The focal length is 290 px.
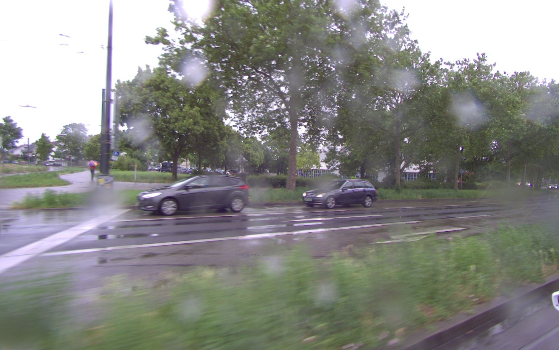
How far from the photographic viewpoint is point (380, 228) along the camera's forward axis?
8.69 meters

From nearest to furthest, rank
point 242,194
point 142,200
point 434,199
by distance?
point 142,200
point 242,194
point 434,199

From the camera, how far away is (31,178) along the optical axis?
68.7ft

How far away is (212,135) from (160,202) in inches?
1081

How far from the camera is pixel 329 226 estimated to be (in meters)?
8.72

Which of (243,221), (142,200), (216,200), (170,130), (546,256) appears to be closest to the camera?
(546,256)

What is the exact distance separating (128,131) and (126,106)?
2.42 meters

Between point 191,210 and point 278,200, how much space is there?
18.5ft

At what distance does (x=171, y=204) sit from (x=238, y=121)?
1419 centimetres

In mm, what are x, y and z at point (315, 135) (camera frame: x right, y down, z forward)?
(3124, -3284, 25285)

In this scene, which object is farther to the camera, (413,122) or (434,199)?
(413,122)

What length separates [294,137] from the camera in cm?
1963

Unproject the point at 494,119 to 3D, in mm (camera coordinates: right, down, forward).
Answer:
(21176, -5270, 28758)

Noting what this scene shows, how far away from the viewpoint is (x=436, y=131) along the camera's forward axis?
30288 millimetres

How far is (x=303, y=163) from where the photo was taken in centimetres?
6604

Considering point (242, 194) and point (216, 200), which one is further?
point (242, 194)

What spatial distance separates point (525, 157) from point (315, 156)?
3805 cm

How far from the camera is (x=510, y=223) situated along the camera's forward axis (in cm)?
620

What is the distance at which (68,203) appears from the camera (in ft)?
36.9

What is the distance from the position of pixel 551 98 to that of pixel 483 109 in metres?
17.2

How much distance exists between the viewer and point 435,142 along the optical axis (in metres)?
30.4

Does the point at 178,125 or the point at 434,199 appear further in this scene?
the point at 178,125

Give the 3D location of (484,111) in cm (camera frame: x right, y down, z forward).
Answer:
(1980, -585, 2829)
